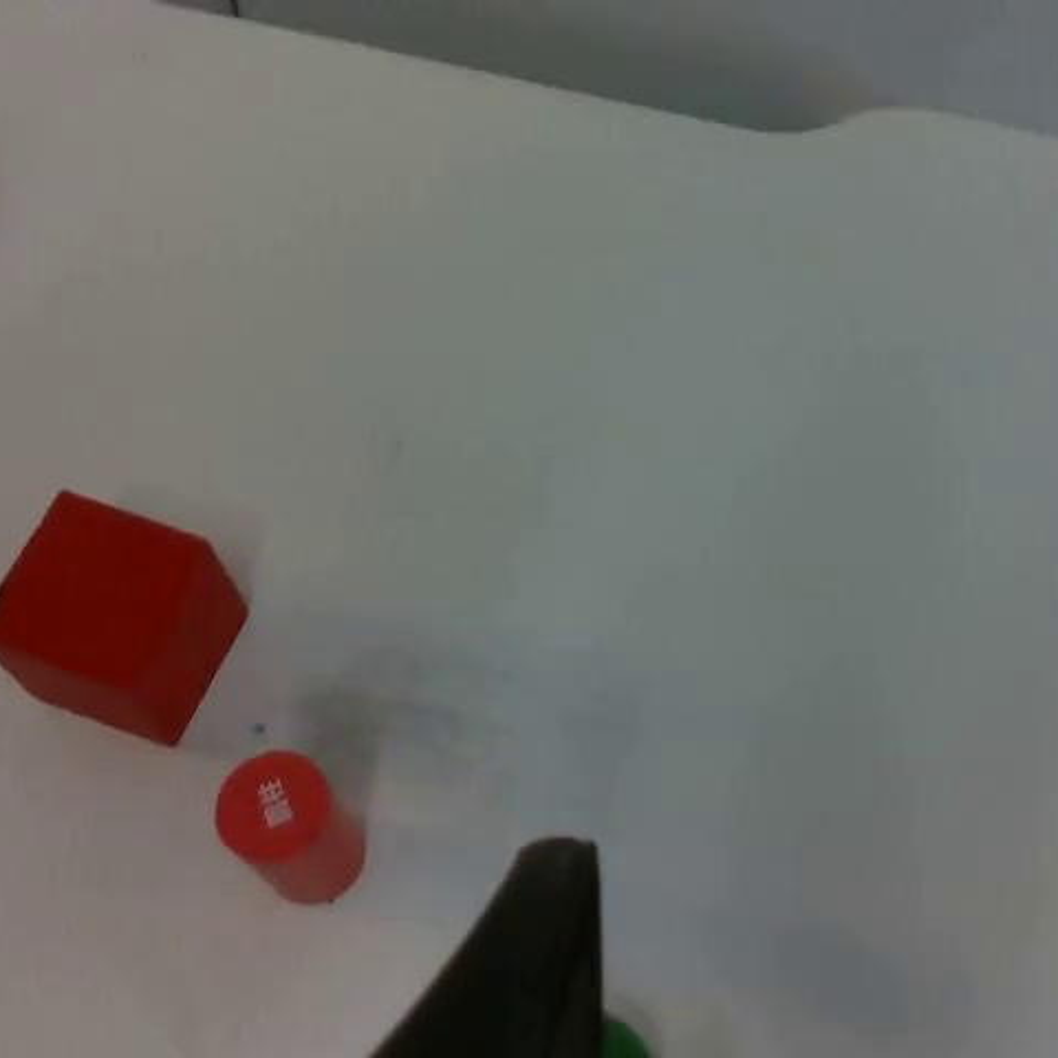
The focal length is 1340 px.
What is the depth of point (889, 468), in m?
0.477
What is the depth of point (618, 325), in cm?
49.7
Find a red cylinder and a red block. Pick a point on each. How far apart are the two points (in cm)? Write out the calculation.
Red cylinder: at (281, 821), depth ≈ 34.3 cm
Red block: at (115, 618), depth ≈ 37.5 cm
Difference across the image ≈ 7.4 cm
Depth difference = 37.5 - 34.3 = 3.2 cm
Distance = √(difference across the image² + depth difference²) = √(7.4² + 3.2²) = 8.1 cm
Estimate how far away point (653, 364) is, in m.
0.490
